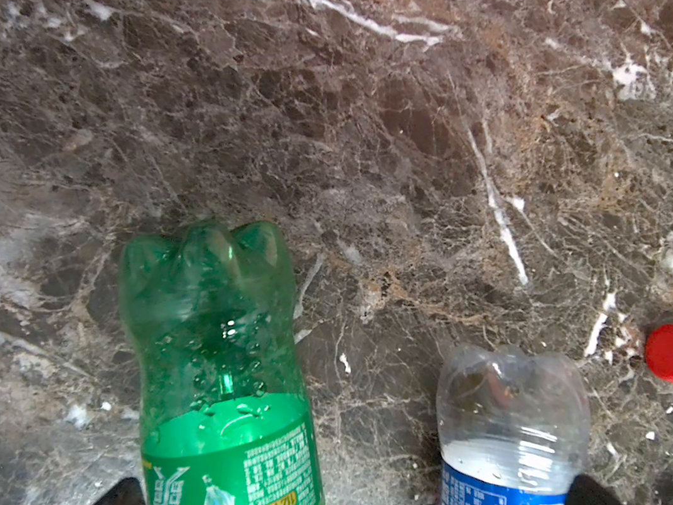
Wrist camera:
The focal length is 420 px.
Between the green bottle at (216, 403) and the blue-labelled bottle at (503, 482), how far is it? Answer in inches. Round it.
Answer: It comes to 4 inches.
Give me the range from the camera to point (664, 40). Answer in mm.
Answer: Looks like 267 millimeters.
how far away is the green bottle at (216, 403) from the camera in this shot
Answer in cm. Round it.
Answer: It's about 14 centimeters away.
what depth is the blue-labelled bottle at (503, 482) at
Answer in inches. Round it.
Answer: Roughly 6 inches.
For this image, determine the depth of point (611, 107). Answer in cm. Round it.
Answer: About 25 centimeters from the camera.
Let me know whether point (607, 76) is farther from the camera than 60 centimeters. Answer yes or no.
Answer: No.
